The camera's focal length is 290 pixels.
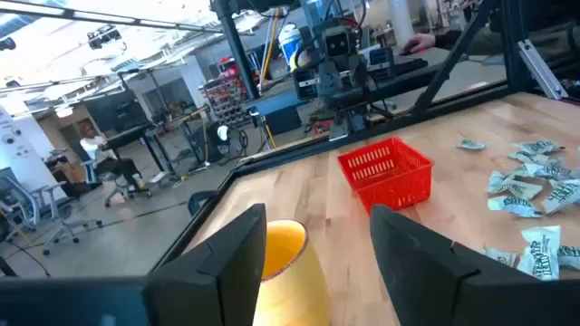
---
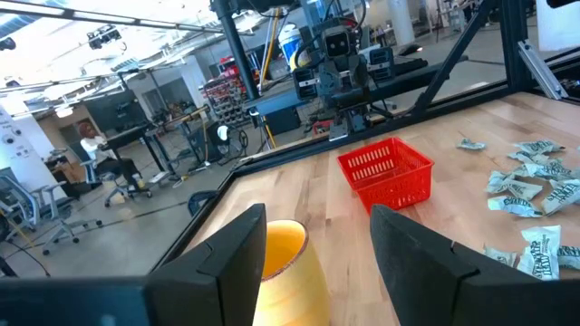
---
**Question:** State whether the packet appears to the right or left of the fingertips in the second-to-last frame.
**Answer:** right

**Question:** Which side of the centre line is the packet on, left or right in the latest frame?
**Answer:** right

